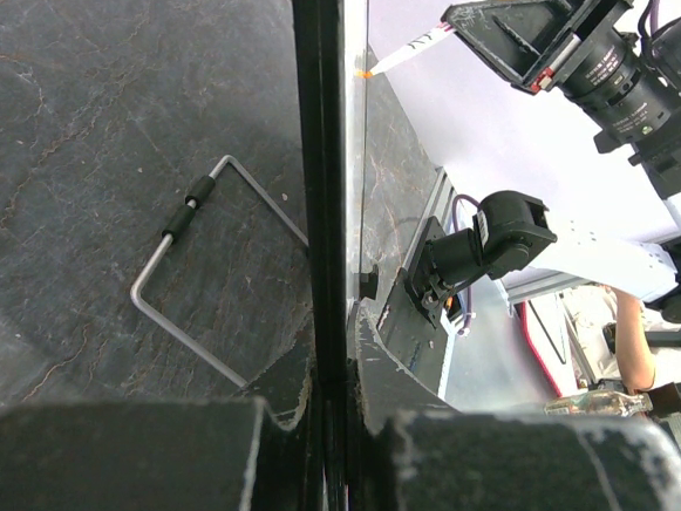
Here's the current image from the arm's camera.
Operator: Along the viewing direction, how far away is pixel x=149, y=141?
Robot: Around 0.281m.
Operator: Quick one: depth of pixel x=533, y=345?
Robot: Around 0.898m.
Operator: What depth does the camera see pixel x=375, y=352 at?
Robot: Around 0.105m.
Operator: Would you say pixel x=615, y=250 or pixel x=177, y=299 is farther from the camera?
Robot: Pixel x=615, y=250.
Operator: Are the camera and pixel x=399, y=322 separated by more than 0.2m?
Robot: Yes.
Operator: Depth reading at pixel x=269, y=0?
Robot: Around 0.490m.
